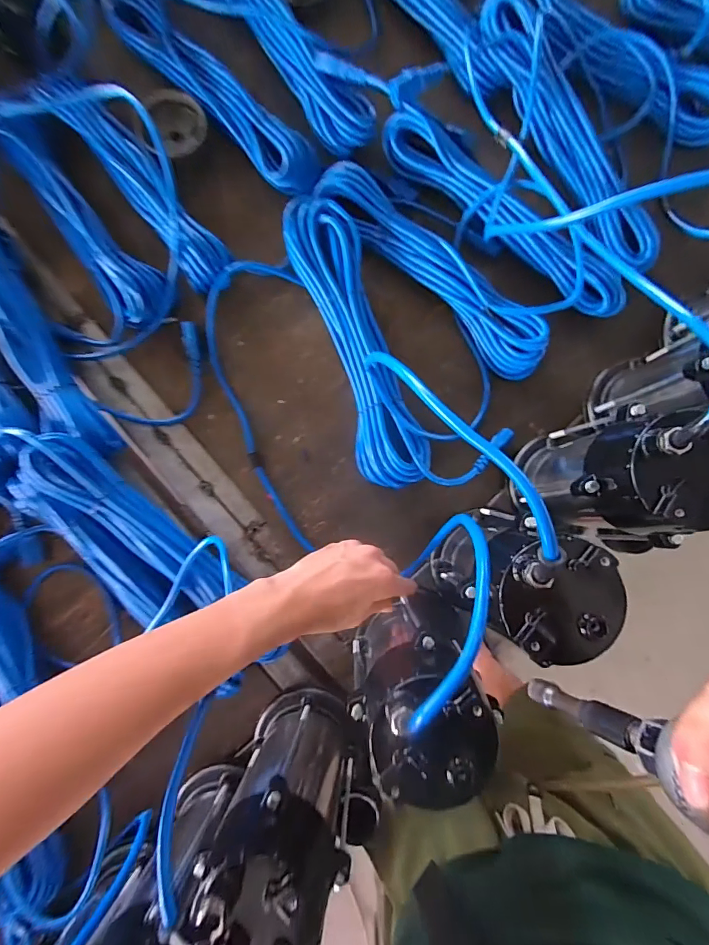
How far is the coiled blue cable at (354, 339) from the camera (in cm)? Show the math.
Edge pixels: (306, 196), (403, 488)
Actual span ≈ 37.1 cm
Span in pixels = √((403 - 306)² + (488 - 196)²) = 308 px
Focal length ≈ 420 px
Depth = focal length × actual span / span in pixels = 420 × 37.1 / 308 = 50.6 cm
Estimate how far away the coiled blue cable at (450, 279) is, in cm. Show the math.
Edge pixels: (335, 164), (538, 364)
Actual span ≈ 34.5 cm
Span in pixels = √((538 - 335)² + (364 - 164)²) = 285 px
Depth = focal length × actual span / span in pixels = 420 × 34.5 / 285 = 50.8 cm
